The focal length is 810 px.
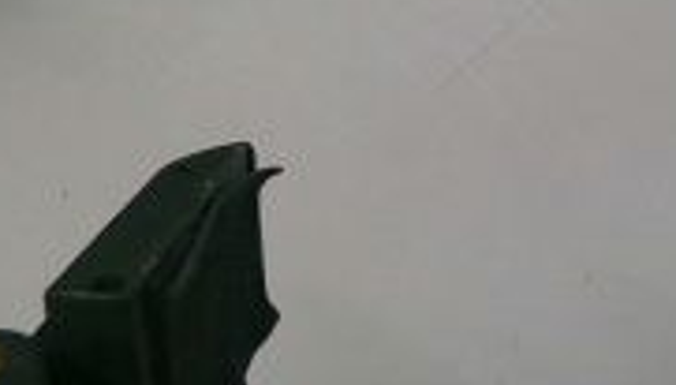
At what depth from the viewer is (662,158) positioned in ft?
0.644

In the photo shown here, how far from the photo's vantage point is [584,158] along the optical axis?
20.3cm

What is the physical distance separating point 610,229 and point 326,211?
0.235 ft

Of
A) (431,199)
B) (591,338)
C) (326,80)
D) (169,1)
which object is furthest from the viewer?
(169,1)

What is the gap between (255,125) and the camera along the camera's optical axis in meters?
0.246

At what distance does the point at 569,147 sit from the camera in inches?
8.17

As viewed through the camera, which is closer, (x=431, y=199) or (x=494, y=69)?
(x=431, y=199)

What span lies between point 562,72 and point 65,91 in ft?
0.542

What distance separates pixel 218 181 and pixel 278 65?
7.08 inches

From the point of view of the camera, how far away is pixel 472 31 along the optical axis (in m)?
0.258

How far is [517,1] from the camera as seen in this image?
266mm

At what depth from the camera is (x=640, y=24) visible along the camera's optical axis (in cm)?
24.0

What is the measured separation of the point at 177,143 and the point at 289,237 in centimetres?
6.0

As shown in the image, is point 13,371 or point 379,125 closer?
point 13,371

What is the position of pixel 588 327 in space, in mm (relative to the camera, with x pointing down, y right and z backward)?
(28, 53, -166)

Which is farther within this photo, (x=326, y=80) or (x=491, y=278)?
(x=326, y=80)

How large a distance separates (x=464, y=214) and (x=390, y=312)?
0.033 m

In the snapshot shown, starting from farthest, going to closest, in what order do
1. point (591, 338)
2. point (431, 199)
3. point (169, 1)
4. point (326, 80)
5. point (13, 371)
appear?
point (169, 1) > point (326, 80) > point (431, 199) > point (591, 338) > point (13, 371)

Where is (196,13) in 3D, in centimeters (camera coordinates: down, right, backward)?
(-6.7, -5.1, -30.9)

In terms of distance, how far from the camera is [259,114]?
250 millimetres

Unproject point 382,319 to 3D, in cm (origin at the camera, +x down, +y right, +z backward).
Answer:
(2.8, 1.1, -18.0)

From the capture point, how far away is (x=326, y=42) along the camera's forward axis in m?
0.272
